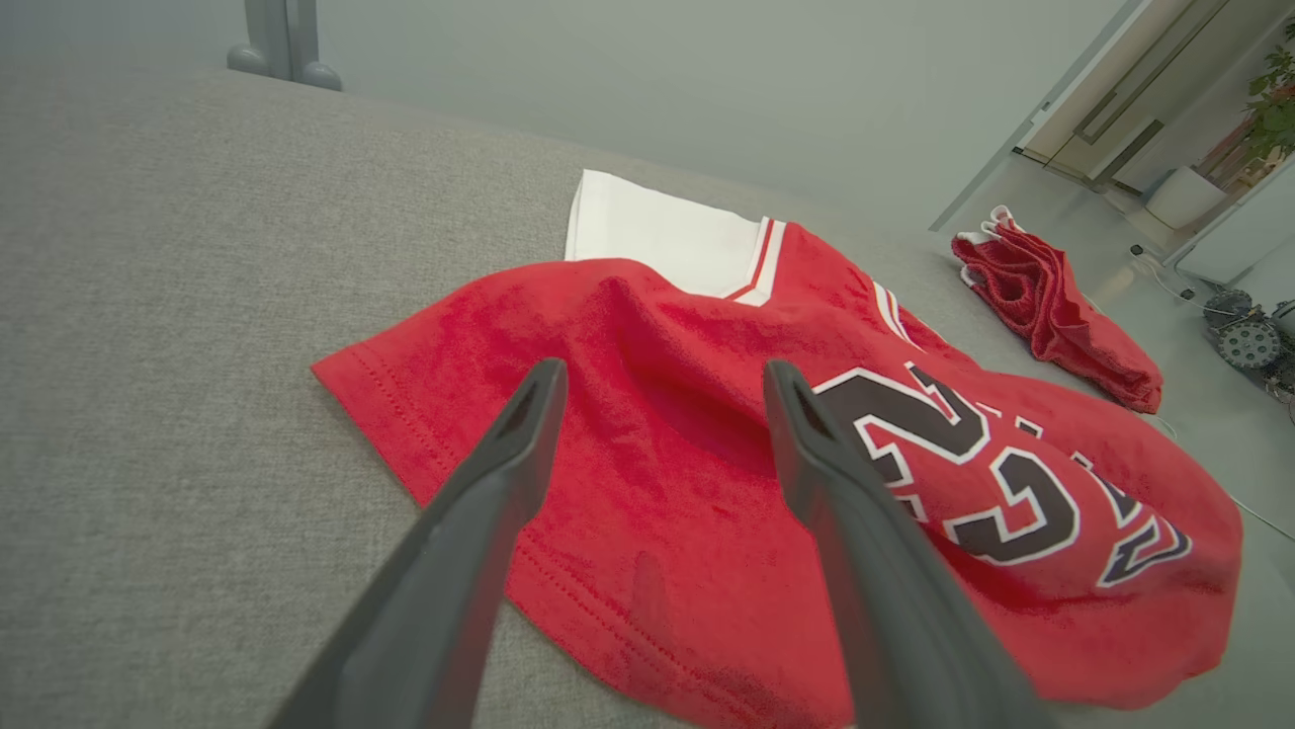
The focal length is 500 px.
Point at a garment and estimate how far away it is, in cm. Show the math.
Pixel: (1018, 274)
Edges: (980, 231), (1151, 413)
Apparent size = √((1151 − 980)² + (413 − 231)²) = 250 px
Actual size ≈ 19.9 cm
Depth = focal length × actual size / apparent size = 500 × 19.9 / 250 = 39.8 cm
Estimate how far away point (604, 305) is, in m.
0.18
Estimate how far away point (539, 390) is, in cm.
9.5
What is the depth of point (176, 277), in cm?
16.8
